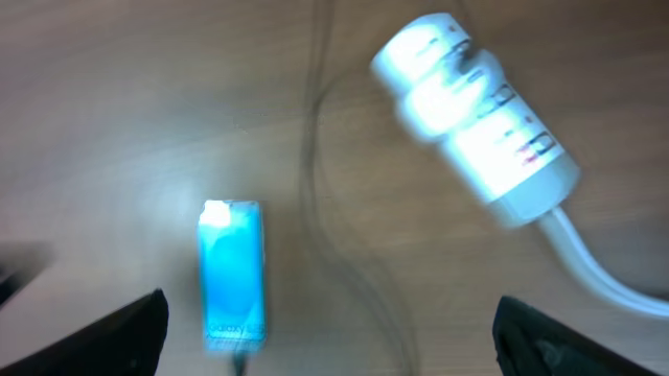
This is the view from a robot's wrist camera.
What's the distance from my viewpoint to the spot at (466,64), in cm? 27.0 centimeters
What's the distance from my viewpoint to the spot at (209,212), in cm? 36.6 centimeters
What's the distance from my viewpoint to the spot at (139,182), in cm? 39.6 centimeters
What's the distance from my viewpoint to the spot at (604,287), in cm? 28.8 centimeters
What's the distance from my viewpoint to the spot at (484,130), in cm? 29.6 centimeters
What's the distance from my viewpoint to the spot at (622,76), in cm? 30.0 centimeters
